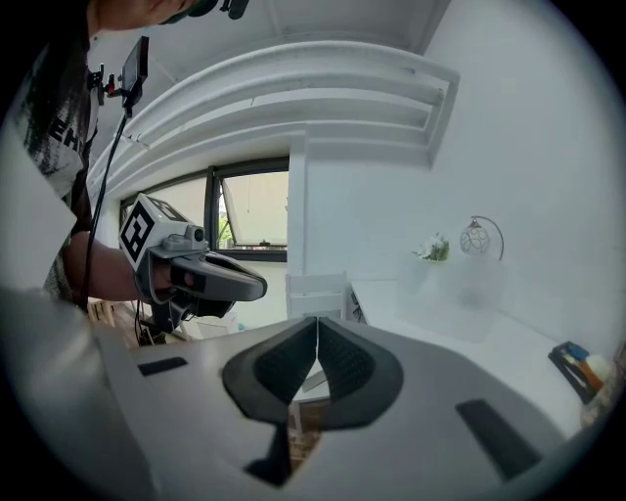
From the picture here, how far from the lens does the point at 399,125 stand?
2.809ft

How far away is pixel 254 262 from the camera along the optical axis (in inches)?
52.33

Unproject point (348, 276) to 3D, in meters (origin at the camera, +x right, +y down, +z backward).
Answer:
(0.222, 0.187, -0.971)

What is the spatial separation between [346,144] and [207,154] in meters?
1.175

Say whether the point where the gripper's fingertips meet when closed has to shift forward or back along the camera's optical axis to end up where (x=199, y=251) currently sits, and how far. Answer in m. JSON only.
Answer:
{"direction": "forward", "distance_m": 0.062}

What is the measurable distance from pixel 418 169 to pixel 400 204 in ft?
1.064

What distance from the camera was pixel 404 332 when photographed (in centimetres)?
40.1

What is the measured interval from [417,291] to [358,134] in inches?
42.43

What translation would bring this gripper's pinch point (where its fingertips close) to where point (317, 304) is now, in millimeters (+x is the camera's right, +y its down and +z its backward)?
(17, 285, -749)

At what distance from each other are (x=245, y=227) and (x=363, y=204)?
1.222m

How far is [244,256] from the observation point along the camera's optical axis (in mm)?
1332

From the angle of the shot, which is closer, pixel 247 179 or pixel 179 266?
pixel 179 266

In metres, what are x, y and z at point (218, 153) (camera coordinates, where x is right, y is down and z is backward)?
(-0.844, -0.831, -1.017)

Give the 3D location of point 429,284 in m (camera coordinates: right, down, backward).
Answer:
(0.463, 0.145, -0.505)

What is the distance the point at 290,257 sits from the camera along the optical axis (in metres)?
0.953

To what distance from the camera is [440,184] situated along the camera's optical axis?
0.778 metres

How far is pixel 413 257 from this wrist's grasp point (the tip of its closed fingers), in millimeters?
583

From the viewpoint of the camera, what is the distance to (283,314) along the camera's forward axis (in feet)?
4.362

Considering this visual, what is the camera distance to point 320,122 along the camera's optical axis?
909mm

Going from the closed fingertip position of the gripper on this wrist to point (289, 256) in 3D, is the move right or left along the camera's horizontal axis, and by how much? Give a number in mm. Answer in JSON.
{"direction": "left", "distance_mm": 167}

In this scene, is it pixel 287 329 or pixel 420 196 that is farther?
pixel 420 196

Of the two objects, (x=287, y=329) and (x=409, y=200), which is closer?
(x=287, y=329)

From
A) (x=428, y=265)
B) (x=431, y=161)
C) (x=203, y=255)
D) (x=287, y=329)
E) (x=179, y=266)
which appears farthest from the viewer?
(x=431, y=161)

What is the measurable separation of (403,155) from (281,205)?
1127 mm

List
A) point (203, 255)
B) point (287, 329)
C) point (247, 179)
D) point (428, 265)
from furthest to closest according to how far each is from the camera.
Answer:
point (247, 179) > point (428, 265) > point (203, 255) > point (287, 329)

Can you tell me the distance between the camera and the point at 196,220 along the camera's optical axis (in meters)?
1.370

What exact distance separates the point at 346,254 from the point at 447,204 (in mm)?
746
